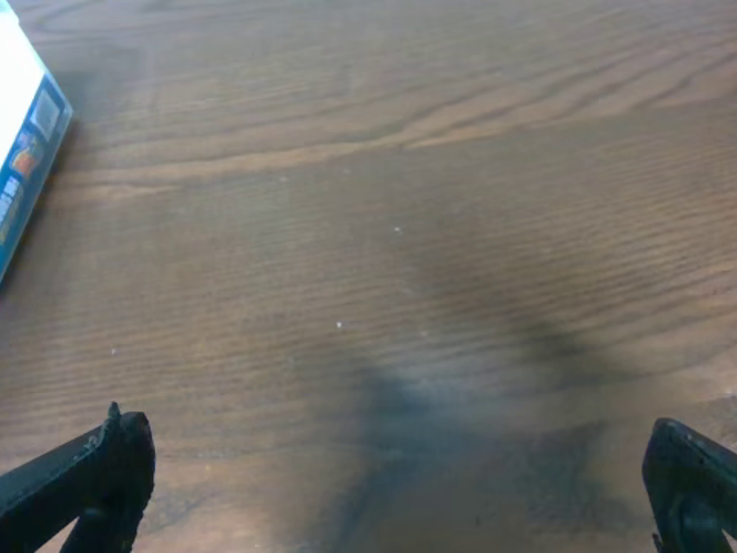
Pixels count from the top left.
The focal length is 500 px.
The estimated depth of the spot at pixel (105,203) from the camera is 12.0 inches.
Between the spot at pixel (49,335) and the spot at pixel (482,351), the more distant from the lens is the spot at pixel (49,335).
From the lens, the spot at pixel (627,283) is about 8.9 inches away.
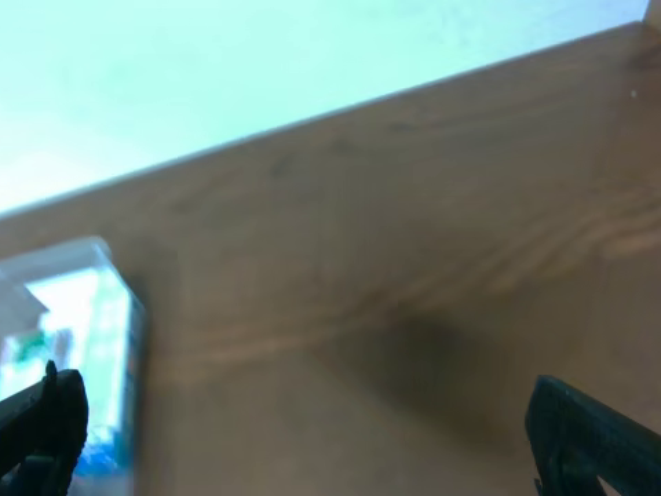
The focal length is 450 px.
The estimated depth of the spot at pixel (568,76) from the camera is 23.4 inches.
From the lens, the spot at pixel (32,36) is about 19.1 inches away.
